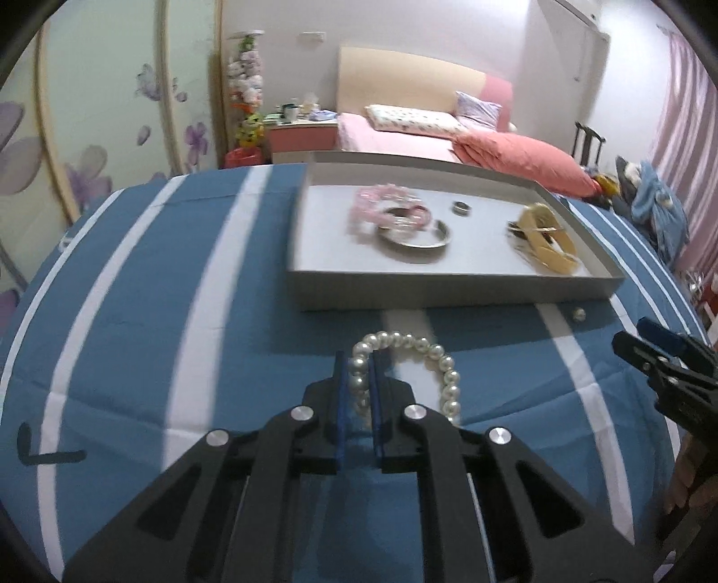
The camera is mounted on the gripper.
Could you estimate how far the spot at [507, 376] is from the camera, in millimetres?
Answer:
~151 millimetres.
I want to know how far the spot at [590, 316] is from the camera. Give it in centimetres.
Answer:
~19.3 centimetres.
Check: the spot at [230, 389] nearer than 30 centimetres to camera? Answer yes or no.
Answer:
Yes.
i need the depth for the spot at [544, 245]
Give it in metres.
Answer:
~0.225 metres.
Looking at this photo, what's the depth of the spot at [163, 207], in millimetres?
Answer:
~259 millimetres.
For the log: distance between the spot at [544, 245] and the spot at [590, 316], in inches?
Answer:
~3.3 inches.
